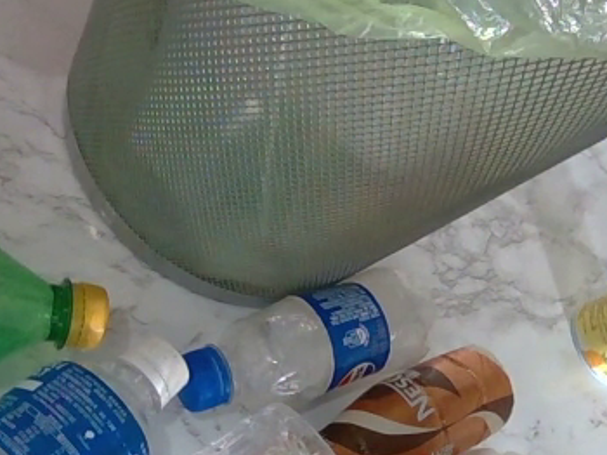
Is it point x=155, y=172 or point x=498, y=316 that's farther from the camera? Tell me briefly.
Comparing point x=498, y=316 and point x=155, y=172, the more distant object is point x=498, y=316.

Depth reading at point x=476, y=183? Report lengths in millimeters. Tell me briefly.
Point x=476, y=183 has a depth from the camera of 286 mm.

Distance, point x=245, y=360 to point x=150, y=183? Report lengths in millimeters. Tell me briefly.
A straight line from point x=245, y=360 to point x=150, y=183 would be 99 mm long.

